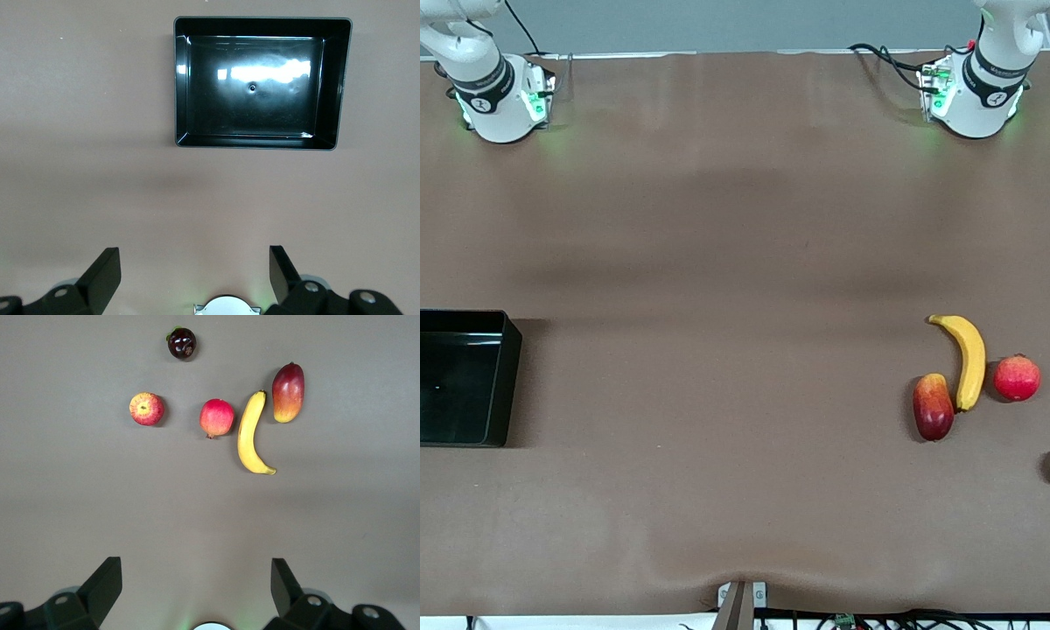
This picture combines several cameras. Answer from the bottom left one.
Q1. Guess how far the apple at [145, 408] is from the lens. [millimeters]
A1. roughly 542 millimeters

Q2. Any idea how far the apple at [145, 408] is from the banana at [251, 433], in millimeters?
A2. roughly 234 millimeters

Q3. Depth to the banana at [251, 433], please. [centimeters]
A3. roughly 56.8 centimeters

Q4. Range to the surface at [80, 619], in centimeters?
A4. roughly 8.6 centimeters

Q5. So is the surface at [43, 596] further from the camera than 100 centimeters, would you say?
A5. no

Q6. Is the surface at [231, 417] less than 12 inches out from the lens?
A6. no

